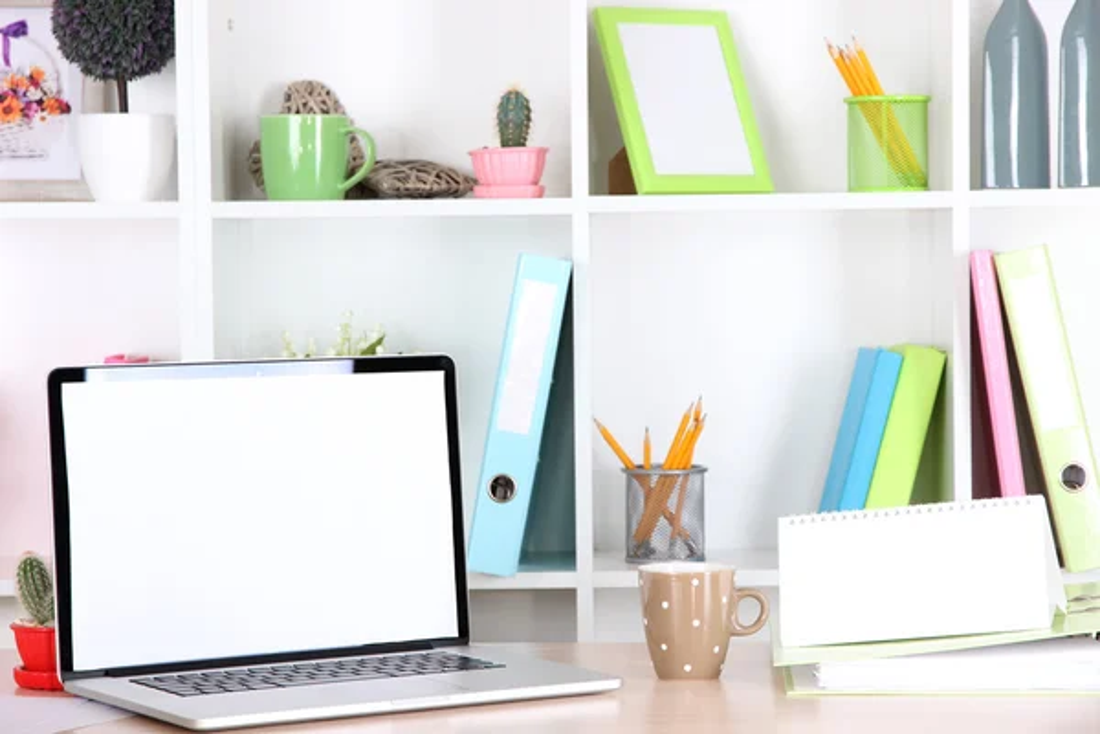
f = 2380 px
### What size is the laptop keyboard seen at (314, 674) along its longest edge?
0.29 meters.

### I'm curious how long the blue binder seen at (517, 417) is.
0.31 meters.

### How much is the width of the green binder seen at (906, 426)?
0.04 meters.

### Could you tell me the width of the open laptop seen at (270, 544)?
0.31 meters.

